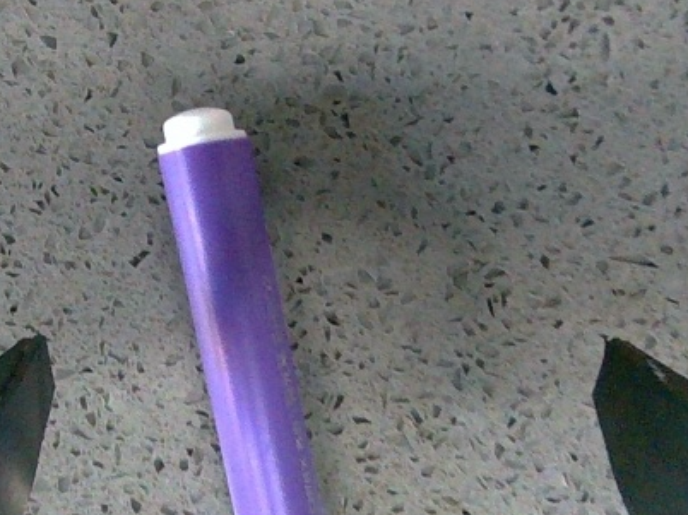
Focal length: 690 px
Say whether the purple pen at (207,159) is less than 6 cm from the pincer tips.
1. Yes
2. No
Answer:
1
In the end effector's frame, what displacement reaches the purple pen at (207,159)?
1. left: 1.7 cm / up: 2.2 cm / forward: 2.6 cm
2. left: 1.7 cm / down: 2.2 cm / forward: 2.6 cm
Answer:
1
